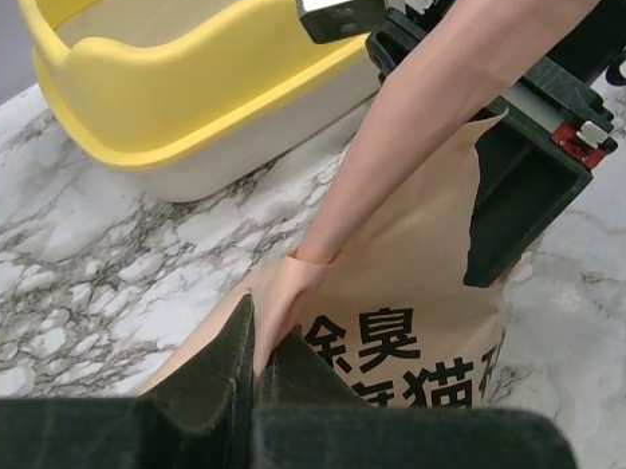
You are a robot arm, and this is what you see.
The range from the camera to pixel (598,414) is 31 cm.
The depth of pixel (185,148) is 38 cm.
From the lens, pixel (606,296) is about 35 cm away.
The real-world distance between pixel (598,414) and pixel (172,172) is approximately 33 cm.
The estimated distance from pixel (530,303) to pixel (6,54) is 61 cm.
